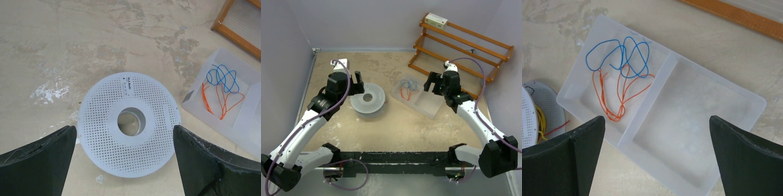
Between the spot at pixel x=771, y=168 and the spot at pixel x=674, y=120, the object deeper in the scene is the spot at pixel x=674, y=120.
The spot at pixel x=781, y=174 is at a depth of 61 millimetres.
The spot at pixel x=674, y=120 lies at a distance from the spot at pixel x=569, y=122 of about 222 millimetres.
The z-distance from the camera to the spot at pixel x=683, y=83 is 301 millimetres.
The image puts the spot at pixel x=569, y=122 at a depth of 375 millimetres.
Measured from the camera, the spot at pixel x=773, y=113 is 256 millimetres away.
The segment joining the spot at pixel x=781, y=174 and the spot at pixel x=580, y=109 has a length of 334 millimetres.
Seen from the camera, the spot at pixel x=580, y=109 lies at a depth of 340 millimetres.
